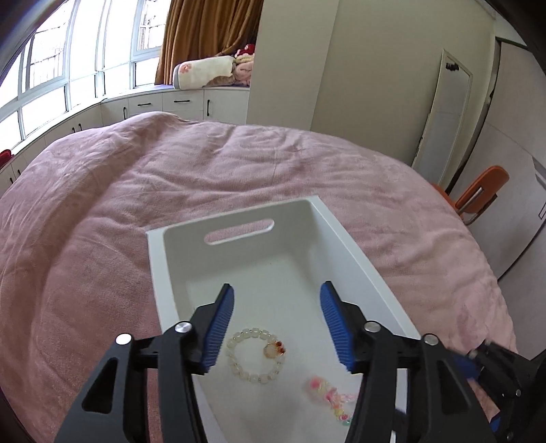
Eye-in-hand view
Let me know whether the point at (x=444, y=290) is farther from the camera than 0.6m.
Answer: Nope.
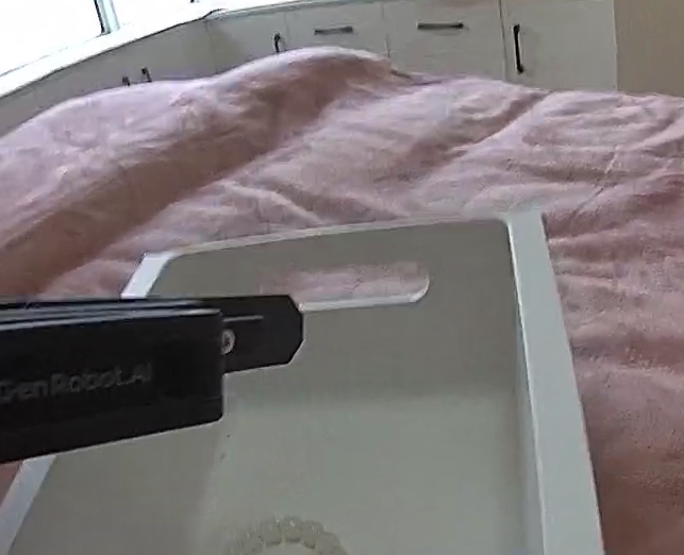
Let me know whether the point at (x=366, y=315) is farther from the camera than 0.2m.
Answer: Yep.
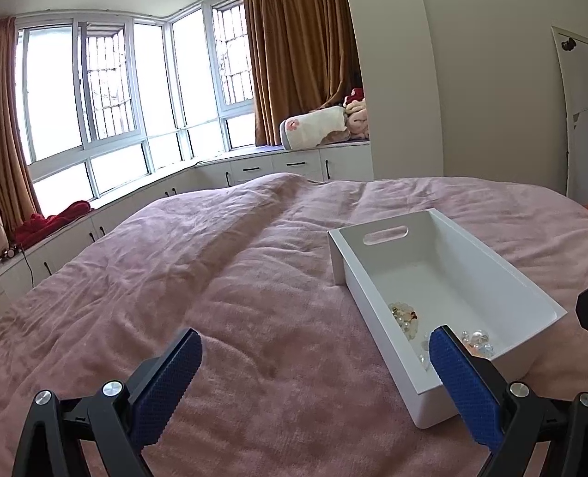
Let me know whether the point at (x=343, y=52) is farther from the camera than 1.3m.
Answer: Yep.
